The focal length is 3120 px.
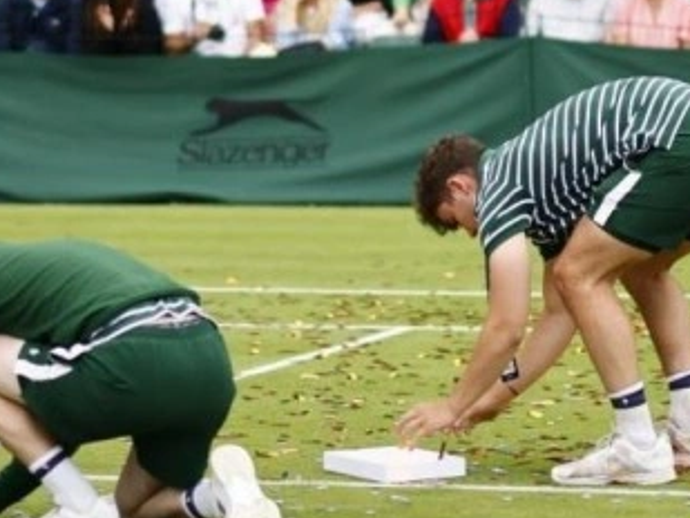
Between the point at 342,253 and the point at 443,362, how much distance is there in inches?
212

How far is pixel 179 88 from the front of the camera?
74.6 feet

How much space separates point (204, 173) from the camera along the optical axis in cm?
2267

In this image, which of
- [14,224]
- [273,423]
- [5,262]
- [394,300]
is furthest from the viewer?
[14,224]

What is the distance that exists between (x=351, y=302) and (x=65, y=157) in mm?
7544

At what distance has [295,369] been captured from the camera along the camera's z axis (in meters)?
13.1

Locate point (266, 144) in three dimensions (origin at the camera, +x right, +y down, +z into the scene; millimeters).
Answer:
(-565, -831, 22536)

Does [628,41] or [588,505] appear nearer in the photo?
[588,505]

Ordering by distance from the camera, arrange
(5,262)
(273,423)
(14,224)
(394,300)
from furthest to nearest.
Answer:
(14,224)
(394,300)
(273,423)
(5,262)

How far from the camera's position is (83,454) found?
10621 mm

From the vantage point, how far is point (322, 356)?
44.6 ft

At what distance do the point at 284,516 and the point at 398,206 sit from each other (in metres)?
13.0

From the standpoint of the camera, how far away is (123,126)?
22.9 meters

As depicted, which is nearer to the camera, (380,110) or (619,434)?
(619,434)

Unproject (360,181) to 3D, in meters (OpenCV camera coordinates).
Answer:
(0.11, -0.55, 22.31)

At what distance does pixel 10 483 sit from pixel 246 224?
39.5 ft

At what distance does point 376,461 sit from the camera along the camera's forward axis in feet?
32.4

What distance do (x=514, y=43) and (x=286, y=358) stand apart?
874 cm

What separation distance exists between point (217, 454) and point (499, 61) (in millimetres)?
13808

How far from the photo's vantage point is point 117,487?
8.90 m

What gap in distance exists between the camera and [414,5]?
23.3 m

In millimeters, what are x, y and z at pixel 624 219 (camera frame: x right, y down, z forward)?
(846, -118, 9458)

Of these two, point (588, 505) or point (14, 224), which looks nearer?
point (588, 505)
